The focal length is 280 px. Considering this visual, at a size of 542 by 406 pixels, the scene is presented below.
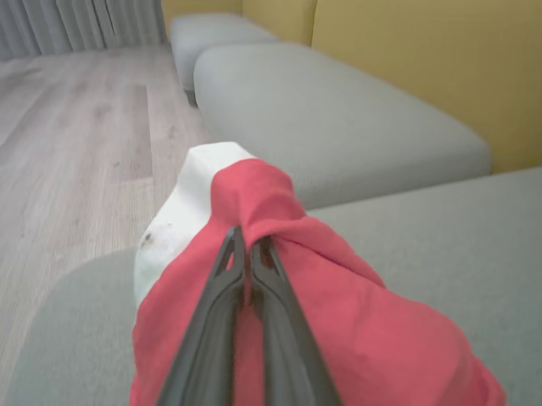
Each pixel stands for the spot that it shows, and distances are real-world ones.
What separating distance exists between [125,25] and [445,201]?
346.1 cm

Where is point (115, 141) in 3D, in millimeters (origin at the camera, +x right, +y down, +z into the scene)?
(-765, -307, 1300)

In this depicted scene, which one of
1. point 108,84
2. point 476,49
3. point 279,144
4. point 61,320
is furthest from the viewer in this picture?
point 108,84

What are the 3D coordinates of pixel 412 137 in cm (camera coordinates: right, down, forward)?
(31.6, -14.5, 64.5)

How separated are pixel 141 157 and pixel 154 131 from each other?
257 mm

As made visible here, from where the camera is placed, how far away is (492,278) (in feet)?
1.060

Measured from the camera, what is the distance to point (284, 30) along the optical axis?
1633mm

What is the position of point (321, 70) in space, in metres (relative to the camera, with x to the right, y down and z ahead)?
(0.174, -0.462, 0.992)

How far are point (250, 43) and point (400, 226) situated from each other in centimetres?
124.2

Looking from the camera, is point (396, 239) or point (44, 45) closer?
point (396, 239)

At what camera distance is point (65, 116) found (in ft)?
4.917

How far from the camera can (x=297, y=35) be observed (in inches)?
59.32

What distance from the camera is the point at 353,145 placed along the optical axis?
606mm

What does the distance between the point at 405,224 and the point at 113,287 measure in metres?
0.383

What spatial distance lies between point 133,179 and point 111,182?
8.7 cm

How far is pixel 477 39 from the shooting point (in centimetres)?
72.1

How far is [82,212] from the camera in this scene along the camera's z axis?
91.2cm

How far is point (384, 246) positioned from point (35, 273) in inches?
35.70

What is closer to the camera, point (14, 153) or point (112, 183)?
point (112, 183)

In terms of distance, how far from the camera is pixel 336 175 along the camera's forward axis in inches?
21.77

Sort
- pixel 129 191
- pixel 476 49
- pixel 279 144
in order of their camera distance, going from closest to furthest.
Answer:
pixel 279 144 → pixel 476 49 → pixel 129 191

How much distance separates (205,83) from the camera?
1085 mm

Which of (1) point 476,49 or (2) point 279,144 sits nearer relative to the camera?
(2) point 279,144
